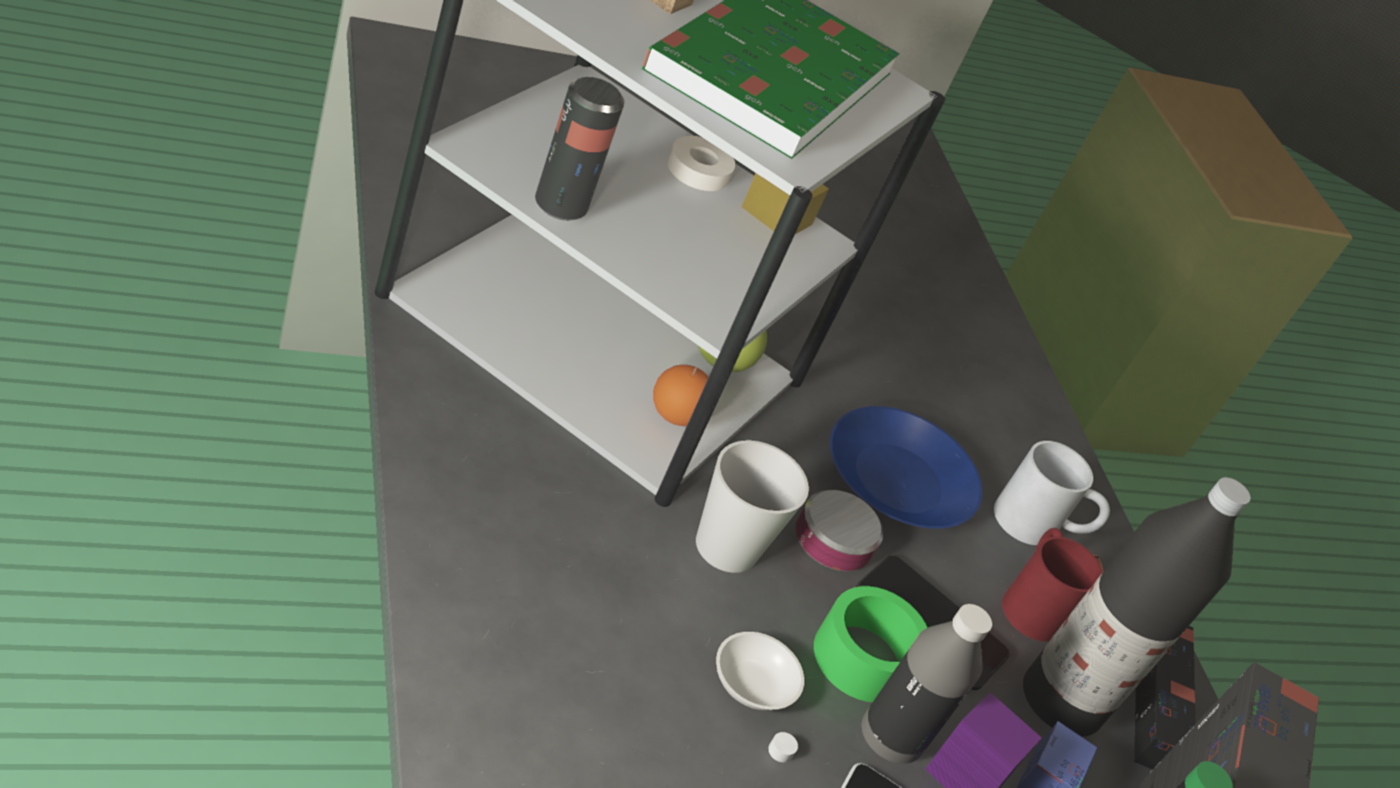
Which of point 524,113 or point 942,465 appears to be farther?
point 942,465

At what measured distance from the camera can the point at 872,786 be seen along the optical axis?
1325 mm

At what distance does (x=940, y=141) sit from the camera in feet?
11.428

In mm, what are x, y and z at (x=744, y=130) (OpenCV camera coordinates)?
(38, -226, 1295)

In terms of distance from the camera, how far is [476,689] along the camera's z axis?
50.19 inches

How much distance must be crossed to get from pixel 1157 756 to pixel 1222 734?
0.576 ft

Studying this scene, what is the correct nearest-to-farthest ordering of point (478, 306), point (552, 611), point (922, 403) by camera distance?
1. point (552, 611)
2. point (478, 306)
3. point (922, 403)

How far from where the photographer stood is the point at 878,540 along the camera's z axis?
151.3 cm

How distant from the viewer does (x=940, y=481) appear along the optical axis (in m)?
1.657

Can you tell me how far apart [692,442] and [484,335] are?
0.283 metres

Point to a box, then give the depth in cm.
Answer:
[1165,703], 146.7 cm

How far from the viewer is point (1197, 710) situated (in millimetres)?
1536

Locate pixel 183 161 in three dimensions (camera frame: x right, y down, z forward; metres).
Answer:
(-0.883, -0.397, 2.578)

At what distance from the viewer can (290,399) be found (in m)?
2.266

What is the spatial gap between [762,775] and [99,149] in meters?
1.782

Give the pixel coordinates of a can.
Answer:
[579,148]

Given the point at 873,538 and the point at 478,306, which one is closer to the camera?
the point at 873,538

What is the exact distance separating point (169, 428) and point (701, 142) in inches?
39.22

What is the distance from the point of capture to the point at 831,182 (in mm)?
2038
